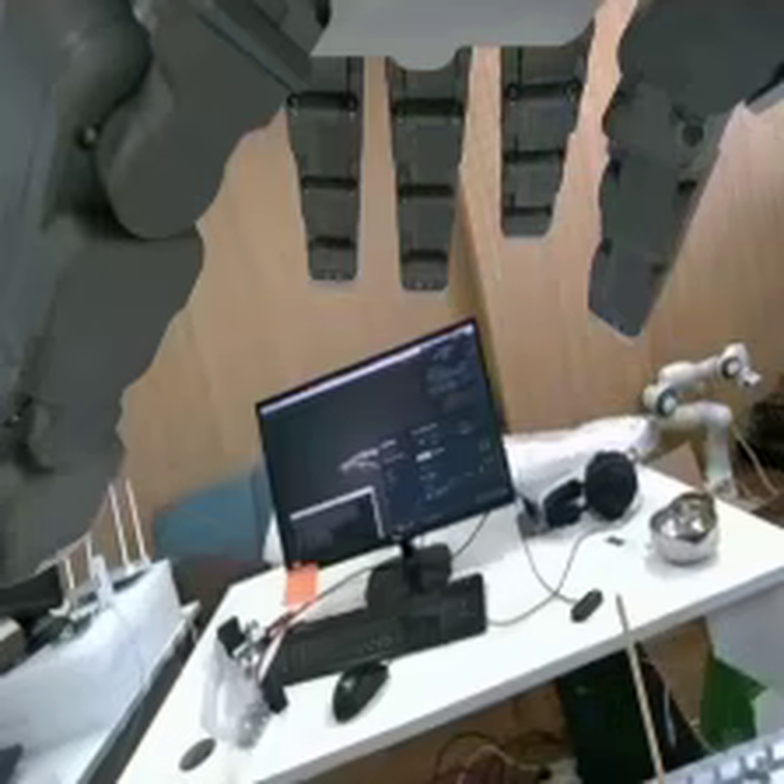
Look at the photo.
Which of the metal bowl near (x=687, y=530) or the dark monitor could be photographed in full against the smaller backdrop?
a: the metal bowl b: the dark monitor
a: the metal bowl
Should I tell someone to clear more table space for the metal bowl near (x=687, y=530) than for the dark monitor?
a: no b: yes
a: no
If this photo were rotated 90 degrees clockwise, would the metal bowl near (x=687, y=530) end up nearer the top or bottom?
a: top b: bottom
b: bottom
